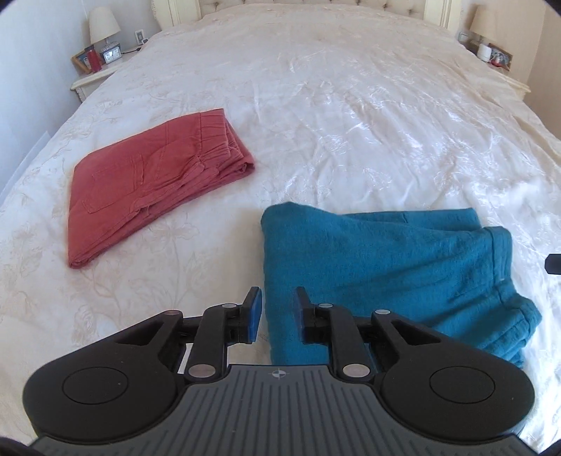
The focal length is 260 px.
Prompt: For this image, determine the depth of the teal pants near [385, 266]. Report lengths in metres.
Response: 0.25 m

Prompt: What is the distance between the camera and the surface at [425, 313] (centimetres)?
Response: 23 cm

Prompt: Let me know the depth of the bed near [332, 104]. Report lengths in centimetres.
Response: 47 cm

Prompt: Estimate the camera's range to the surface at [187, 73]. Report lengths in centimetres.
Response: 60 cm

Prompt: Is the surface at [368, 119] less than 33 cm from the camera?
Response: Nope

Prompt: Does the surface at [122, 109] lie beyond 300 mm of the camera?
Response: Yep

